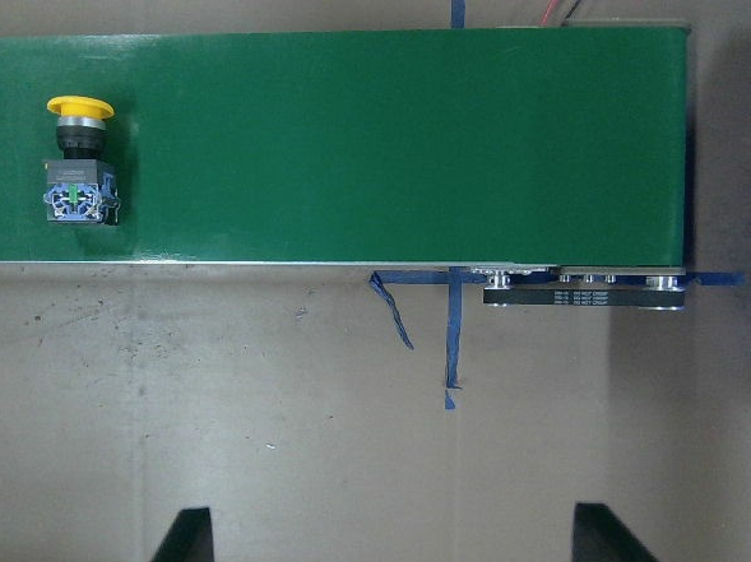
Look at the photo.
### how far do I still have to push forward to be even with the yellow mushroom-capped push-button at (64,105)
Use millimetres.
229

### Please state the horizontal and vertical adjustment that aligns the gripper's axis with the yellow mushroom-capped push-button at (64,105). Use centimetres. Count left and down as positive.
[+19.1, -16.5]

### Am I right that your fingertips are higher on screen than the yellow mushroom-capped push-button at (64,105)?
no

